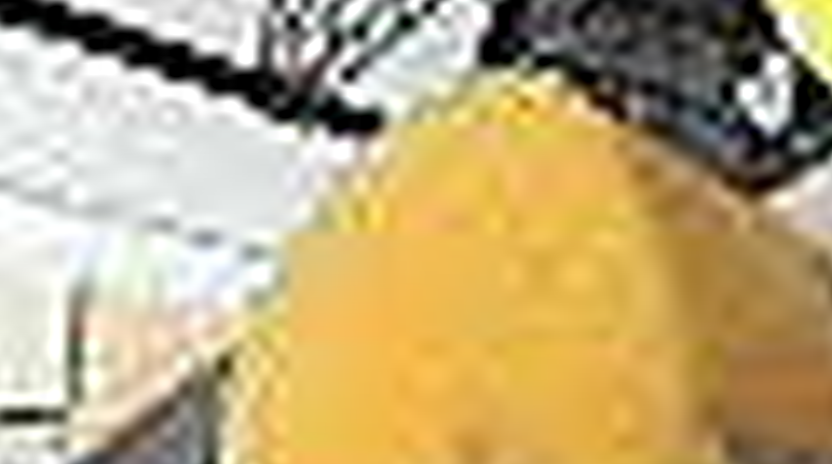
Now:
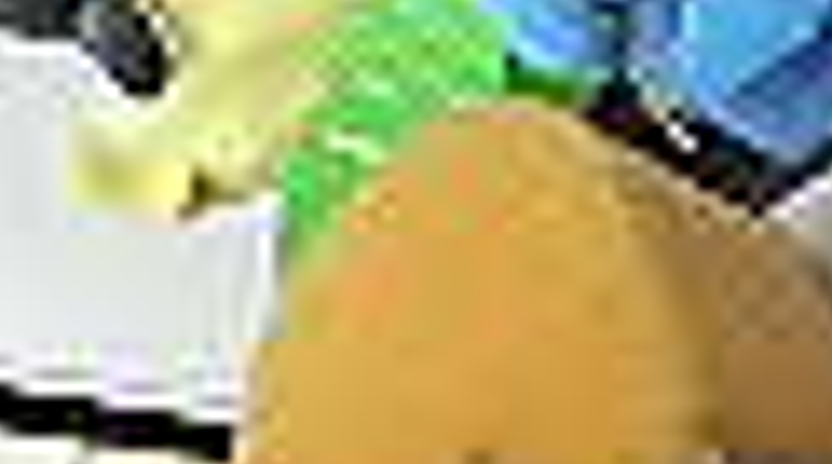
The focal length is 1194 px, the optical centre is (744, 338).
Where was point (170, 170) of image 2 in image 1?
out of view
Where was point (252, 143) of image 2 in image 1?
out of view
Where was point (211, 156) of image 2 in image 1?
out of view
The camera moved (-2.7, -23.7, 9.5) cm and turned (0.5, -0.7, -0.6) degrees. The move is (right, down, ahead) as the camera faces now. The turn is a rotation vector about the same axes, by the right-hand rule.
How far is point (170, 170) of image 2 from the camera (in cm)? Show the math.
In image 1: out of view, so can't triangulate
Depth ≈ 75.6 cm
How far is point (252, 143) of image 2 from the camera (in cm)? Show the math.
In image 1: out of view, so can't triangulate
Depth ≈ 74.6 cm
